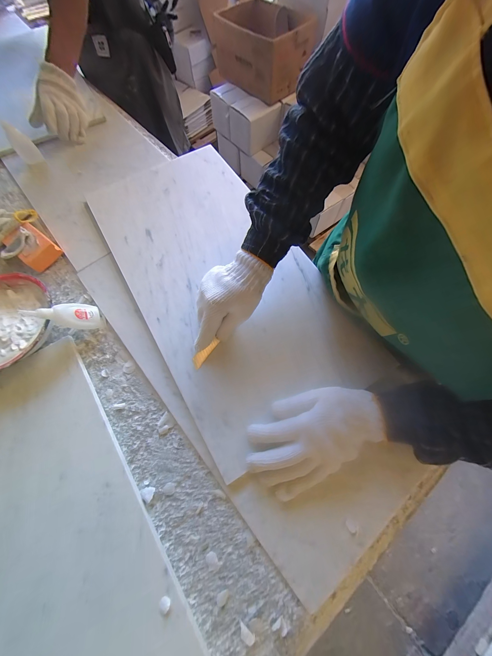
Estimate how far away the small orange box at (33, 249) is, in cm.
43.8
